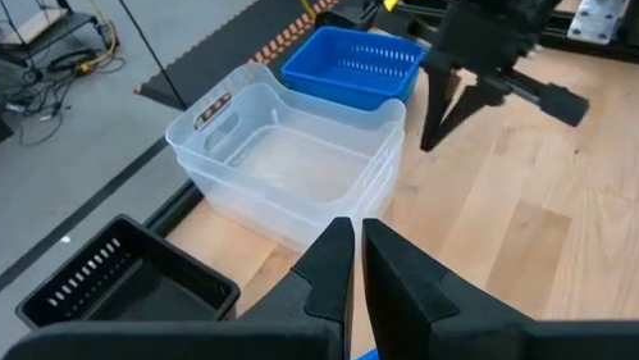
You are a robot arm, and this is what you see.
Question: From the camera's point of view, is point (209, 68) more than 300 centimetres away? Format: JSON
Answer: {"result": false}

Question: Which is farther away in this picture, point (386, 302) or point (555, 69)? Format: JSON
Answer: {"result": "point (555, 69)"}

Question: Hey, which is nearer the camera, point (525, 308) or point (341, 306)? Format: JSON
Answer: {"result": "point (341, 306)"}

Question: Need depth of point (338, 269) from the camera. (Unit: cm) Format: JSON
Answer: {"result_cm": 7.5}

Question: Give an estimate of the distance between point (338, 269) and point (324, 241). (Unit: cm) Format: JSON
Answer: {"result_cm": 1.5}

Question: Camera-to-point (324, 241) range, in cm? Format: JSON
Answer: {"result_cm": 8.9}

